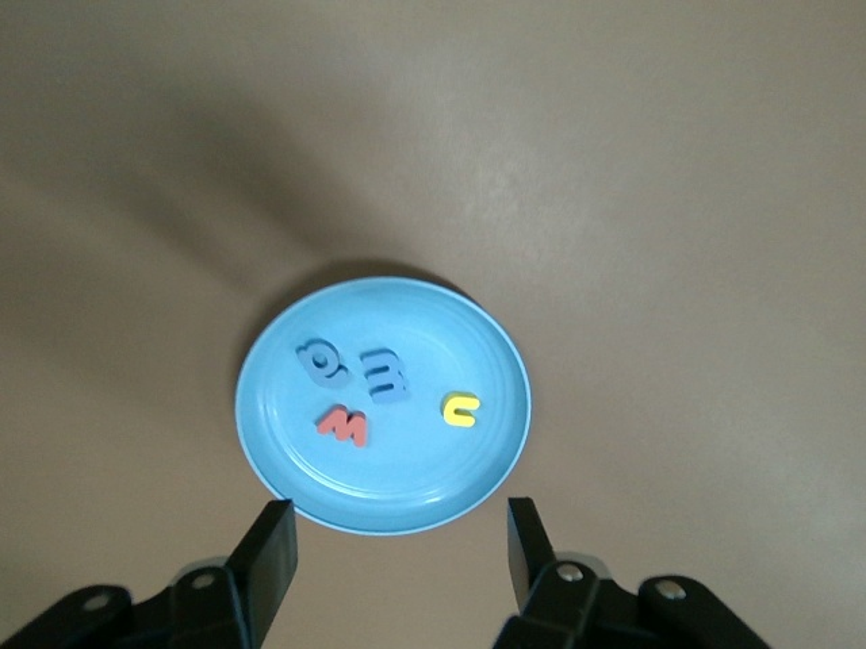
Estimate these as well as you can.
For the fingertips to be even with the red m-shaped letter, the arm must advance 20 centimetres.
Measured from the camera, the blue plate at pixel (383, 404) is 37 centimetres away.
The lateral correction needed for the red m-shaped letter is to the left.
